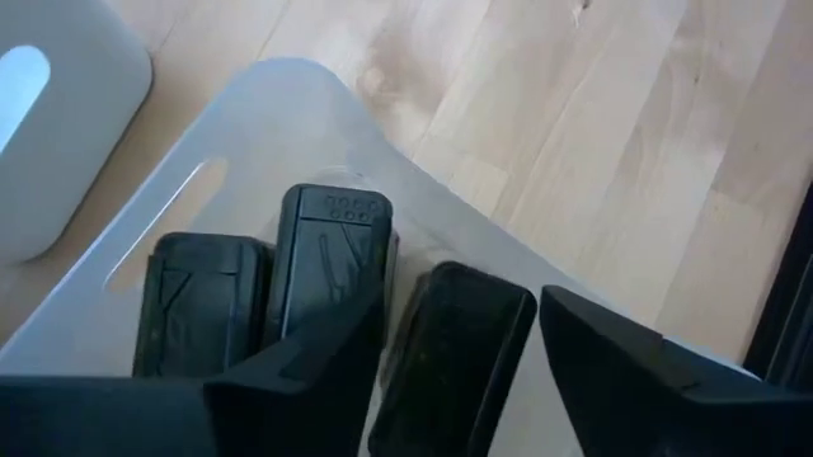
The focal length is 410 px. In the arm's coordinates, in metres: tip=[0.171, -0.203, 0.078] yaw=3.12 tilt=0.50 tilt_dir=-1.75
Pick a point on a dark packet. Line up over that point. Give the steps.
Dark packet: at (459, 343)
Spot straight below the gripper: (448, 304)
Offset right in the image: about 0.001 m
Offset up in the image: about -0.010 m
Image right, in the arm's axes = (cos(yaw), sin(yaw)) = (cos(3.12), sin(3.12)) = (-1.000, 0.022)
Image up, in the arm's axes = (-sin(yaw), cos(yaw)) = (-0.022, -1.000)
Move = offset right * image right + offset up * image up = 0.001 * (-1.000, 0.022) + (-0.010) * (-0.022, -1.000) = (-0.001, 0.010) m
New position = tip + move = (0.171, -0.203) + (-0.001, 0.010) = (0.170, -0.193) m
Distance to move = sqrt((-0.001)^2 + 0.010^2) = 0.010 m
Lined up before moving (within 0.02 m)? 0.010 < 0.02, so yes
